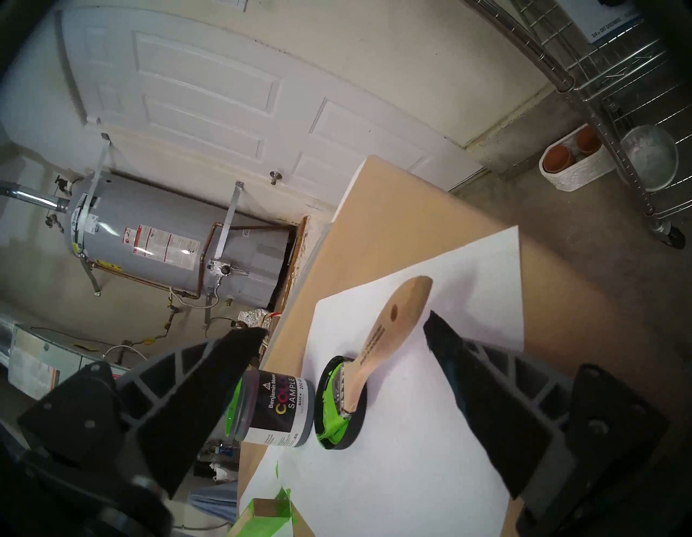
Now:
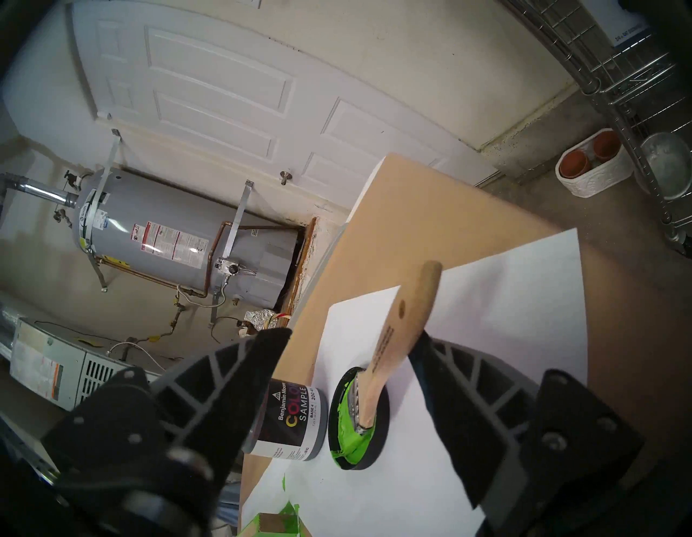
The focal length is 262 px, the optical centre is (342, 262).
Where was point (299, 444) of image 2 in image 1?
[288, 430]
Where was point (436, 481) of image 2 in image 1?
[404, 453]
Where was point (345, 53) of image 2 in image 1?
[330, 54]
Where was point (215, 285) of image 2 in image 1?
[208, 286]
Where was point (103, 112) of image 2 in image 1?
[92, 117]
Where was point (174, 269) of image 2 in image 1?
[166, 271]
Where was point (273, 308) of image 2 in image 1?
[266, 307]
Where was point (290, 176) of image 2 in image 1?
[280, 175]
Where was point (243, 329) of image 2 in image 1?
[237, 329]
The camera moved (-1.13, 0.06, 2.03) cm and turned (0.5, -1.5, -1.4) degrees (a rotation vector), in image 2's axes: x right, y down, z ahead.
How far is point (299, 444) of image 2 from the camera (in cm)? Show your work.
Same point in image 1: (288, 430)
Lens distortion: too large to triangulate
Depth ≈ 21.9 cm
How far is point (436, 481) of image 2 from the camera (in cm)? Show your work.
Same point in image 1: (404, 453)
Lens distortion: too large to triangulate
Depth ≈ 11.1 cm
